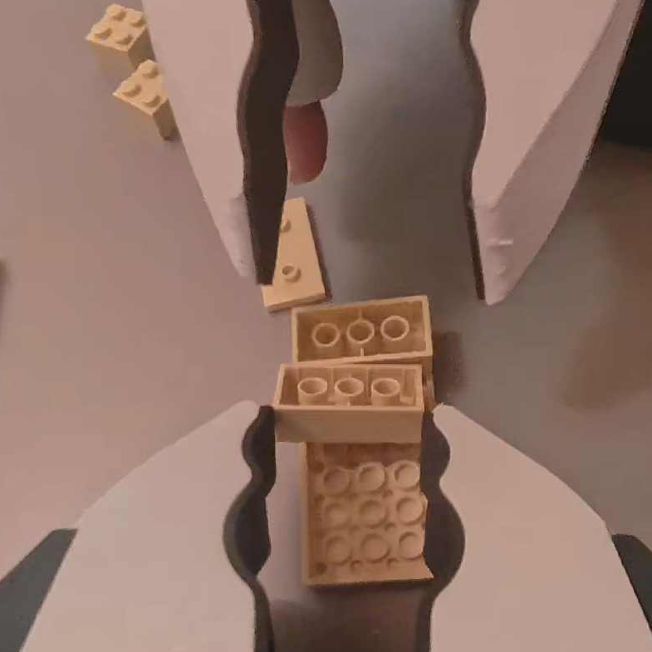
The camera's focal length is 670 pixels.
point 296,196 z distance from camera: 20 centimetres.
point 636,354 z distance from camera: 16 centimetres.
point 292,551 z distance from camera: 15 centimetres.
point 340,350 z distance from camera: 16 centimetres.
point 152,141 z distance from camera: 22 centimetres.
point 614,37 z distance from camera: 11 centimetres.
